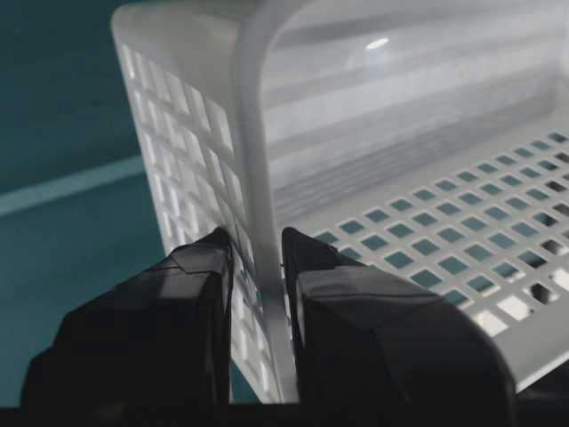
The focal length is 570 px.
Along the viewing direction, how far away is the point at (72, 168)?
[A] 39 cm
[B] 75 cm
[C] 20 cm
A

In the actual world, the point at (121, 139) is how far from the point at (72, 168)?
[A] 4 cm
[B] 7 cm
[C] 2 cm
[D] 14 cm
A

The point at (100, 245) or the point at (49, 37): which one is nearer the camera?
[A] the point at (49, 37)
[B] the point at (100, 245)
A

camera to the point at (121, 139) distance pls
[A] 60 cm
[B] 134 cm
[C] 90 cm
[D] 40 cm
D

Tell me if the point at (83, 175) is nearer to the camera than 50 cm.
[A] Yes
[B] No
A

